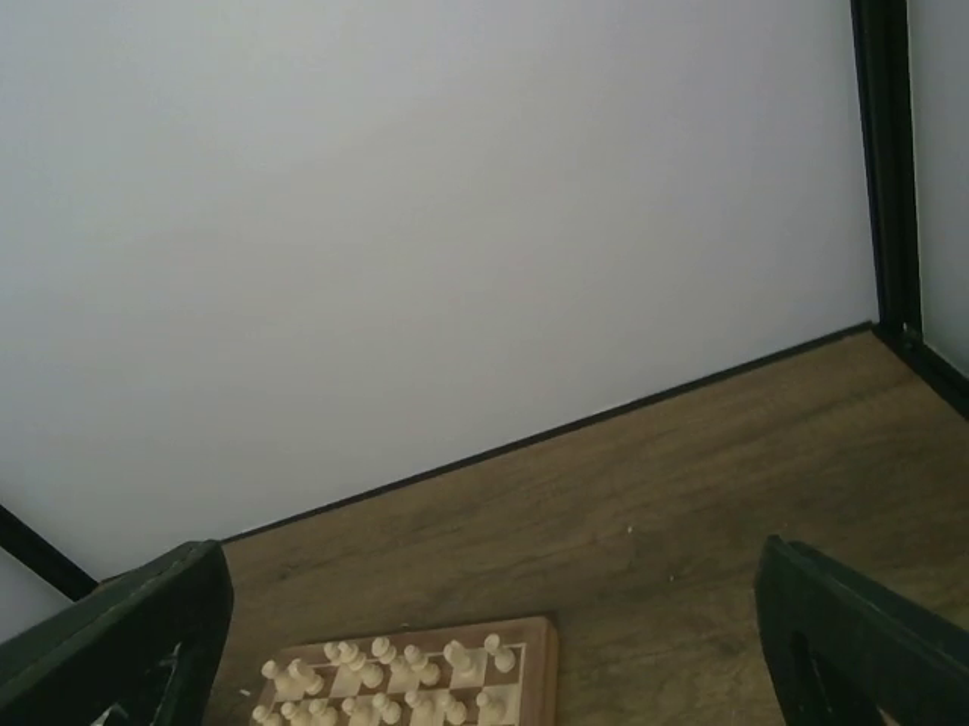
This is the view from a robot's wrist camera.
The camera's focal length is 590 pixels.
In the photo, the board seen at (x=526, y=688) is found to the right of the gripper.
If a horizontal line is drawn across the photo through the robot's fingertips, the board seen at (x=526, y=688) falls below it.
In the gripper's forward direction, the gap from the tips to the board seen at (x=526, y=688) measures 23.2 centimeters.
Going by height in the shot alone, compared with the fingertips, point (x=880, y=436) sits higher.
